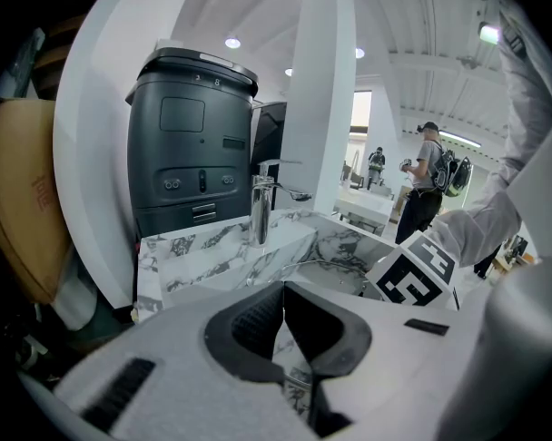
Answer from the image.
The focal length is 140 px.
pixel (360,276) distance to camera (centimeters) ... 33.8
camera range to the black appliance near (195,148) (centimeters) ... 43.1
farther from lens, pixel (247,279) or pixel (268,89) ... pixel (268,89)
viewer distance to pixel (182,111) (centimeters) ... 34.1
